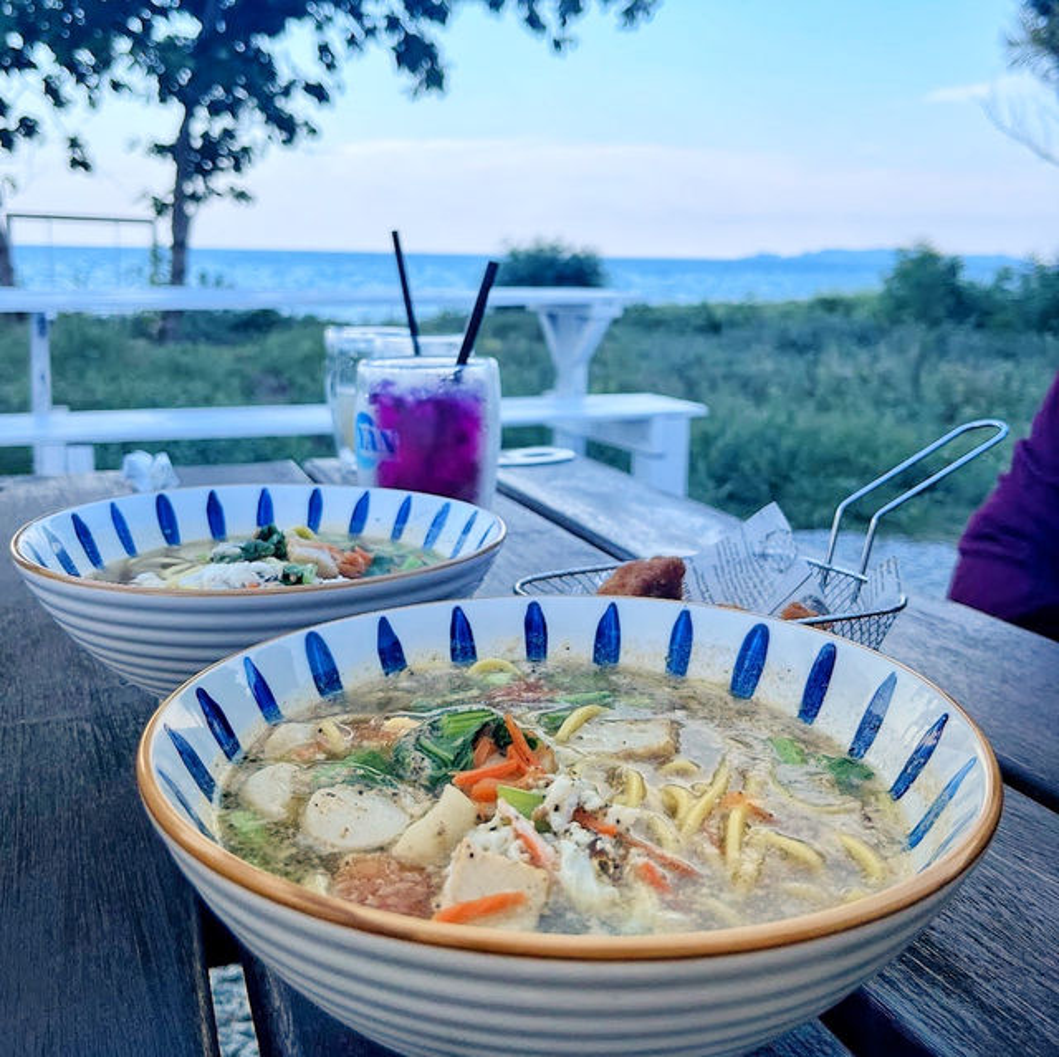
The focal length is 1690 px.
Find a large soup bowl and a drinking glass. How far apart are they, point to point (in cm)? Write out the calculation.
Large soup bowl: pixel (240, 614), depth ≈ 68.7 cm
Drinking glass: pixel (429, 425), depth ≈ 97.2 cm
Offset in the image plane ≈ 11.1 cm
Depth offset = 97.2 − 68.7 = 28.5 cm
Total distance = √(offset in the image plane² + depth offset²) = √(11.1² + 28.5²) = 30.6 cm
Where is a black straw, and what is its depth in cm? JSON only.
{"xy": [406, 293], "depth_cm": 101.9}
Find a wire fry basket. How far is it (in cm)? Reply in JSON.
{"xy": [833, 584], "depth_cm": 84.2}
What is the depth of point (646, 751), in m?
0.628
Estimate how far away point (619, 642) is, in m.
0.691
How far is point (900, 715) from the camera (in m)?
0.617
